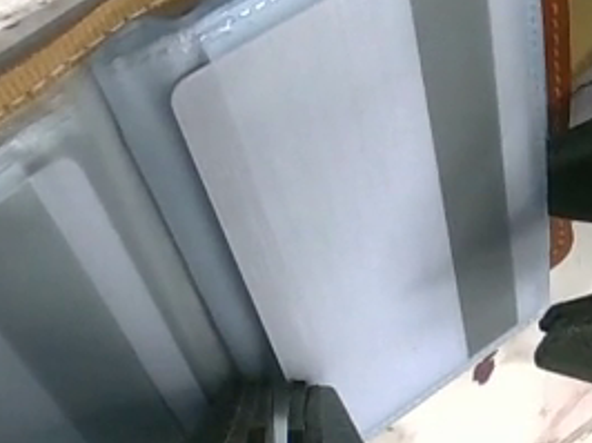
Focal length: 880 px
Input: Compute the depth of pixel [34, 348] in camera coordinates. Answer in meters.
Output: 0.109 meters
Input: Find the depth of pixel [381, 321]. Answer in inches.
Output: 5.9 inches
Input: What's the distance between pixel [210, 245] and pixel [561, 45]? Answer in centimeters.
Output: 7.7 centimeters
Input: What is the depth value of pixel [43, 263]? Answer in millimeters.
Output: 105 millimeters
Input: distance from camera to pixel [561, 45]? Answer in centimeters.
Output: 15.6 centimeters
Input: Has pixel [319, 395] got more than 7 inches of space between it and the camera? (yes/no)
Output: no
